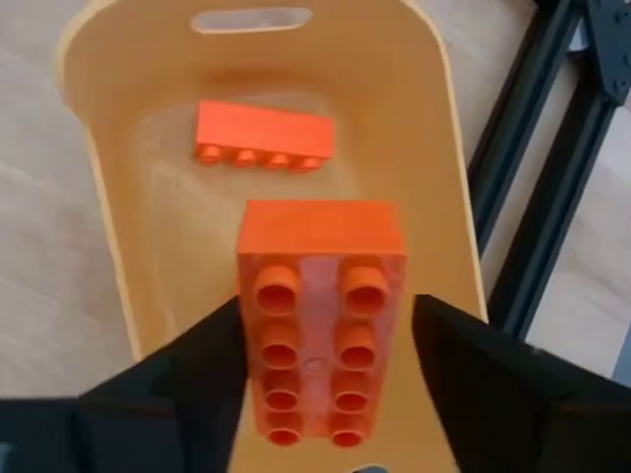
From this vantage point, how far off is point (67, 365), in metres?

Point (67, 365) sits about 0.193 m away.

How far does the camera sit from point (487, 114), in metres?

The depth is 0.277 m.

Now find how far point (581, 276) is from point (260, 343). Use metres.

I'd say 0.299 m.

